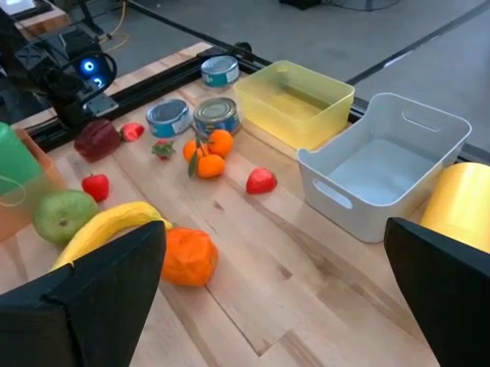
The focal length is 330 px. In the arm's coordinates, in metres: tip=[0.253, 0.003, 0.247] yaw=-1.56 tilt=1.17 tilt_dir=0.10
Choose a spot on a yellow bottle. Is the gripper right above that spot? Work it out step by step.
Yellow bottle: at (464, 210)
Going straight down, the gripper lands: below the picture
Offset right in the picture ≈ 0.166 m
Offset up in the picture ≈ 0.154 m
Picture right, in the arm's axes = (cos(yaw), sin(yaw)) = (cos(-1.56), sin(-1.56)) = (0.011, -1.000)
Picture up, in the arm's axes = (-sin(yaw), cos(yaw)) = (1.000, 0.011)
Move = offset right × picture right + offset up × picture up = 0.166 × (0.011, -1.000) + 0.154 × (1.000, 0.011) = (0.156, -0.164) m
Target = tip + move = (0.253, 0.003) + (0.156, -0.164) = (0.409, -0.161) m
Distance to move = √(0.156² + (-0.164)²) = 0.226 m
Lined up (within 0.02 m)? 0.226 ≥ 0.02, so no
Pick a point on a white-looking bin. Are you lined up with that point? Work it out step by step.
White-looking bin: at (370, 174)
Going straight down, the gripper lands: below the picture
Offset right in the picture ≈ 0.107 m
Offset up in the picture ≈ 0.287 m
Picture right, in the arm's axes = (cos(yaw), sin(yaw)) = (cos(-1.56), sin(-1.56)) = (0.011, -1.000)
Picture up, in the arm's axes = (-sin(yaw), cos(yaw)) = (1.000, 0.011)
Move = offset right × picture right + offset up × picture up = 0.107 × (0.011, -1.000) + 0.287 × (1.000, 0.011) = (0.288, -0.104) m
Target = tip + move = (0.253, 0.003) + (0.288, -0.104) = (0.541, -0.101) m
Distance to move = √(0.288² + (-0.104)²) = 0.306 m
Lined up (within 0.02 m)? 0.306 ≥ 0.02, so no
